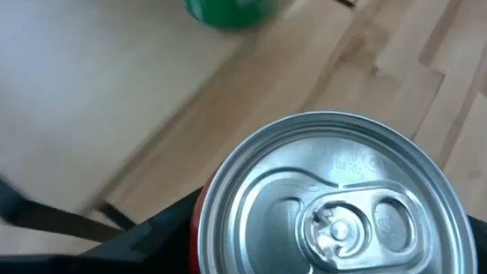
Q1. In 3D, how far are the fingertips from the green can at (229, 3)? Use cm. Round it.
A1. 12 centimetres.

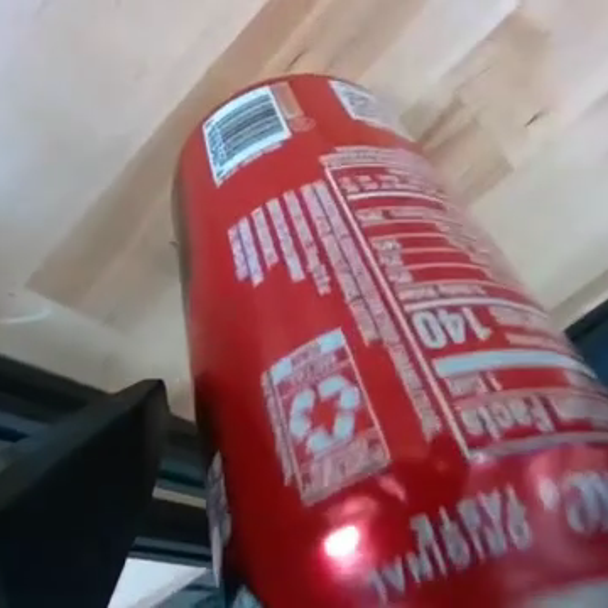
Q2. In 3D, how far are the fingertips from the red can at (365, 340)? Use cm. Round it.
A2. 4 centimetres.

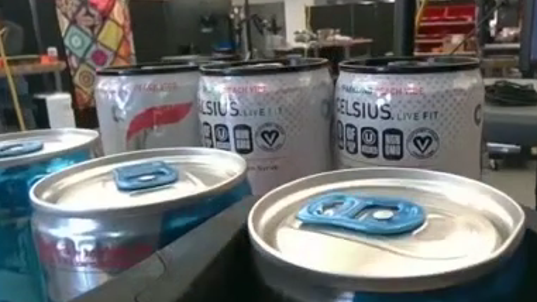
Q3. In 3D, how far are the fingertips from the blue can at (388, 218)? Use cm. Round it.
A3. 2 centimetres.

